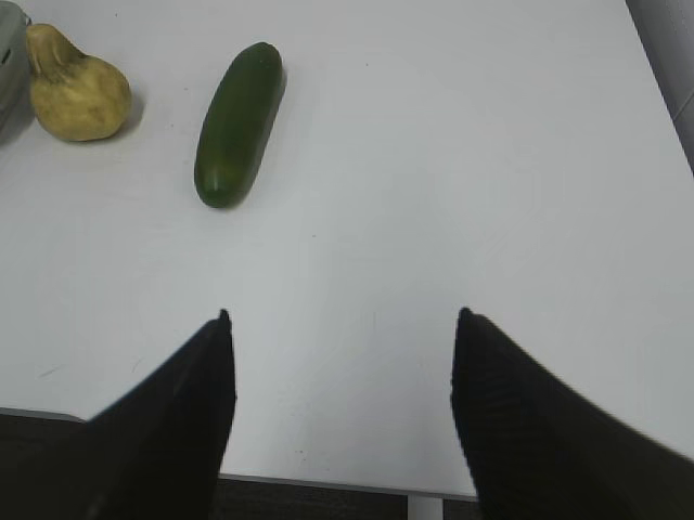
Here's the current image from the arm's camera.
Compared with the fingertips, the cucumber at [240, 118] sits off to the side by 7.4 centimeters left.
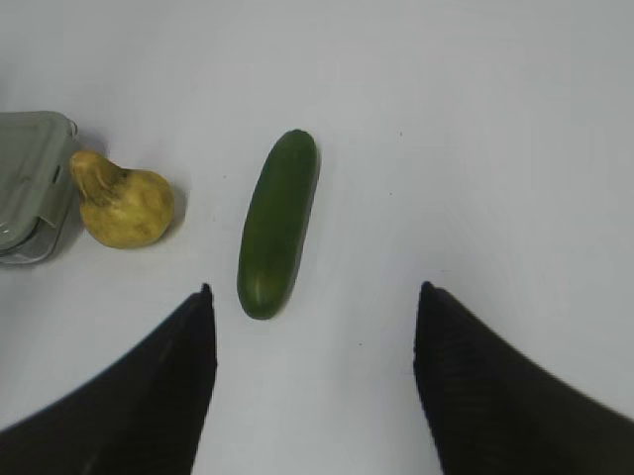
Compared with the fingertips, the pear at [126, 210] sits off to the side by 14.5 centimeters left.
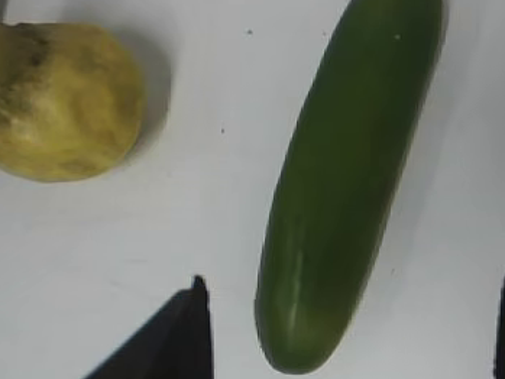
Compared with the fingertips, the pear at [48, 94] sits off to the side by 11.5 centimeters left.
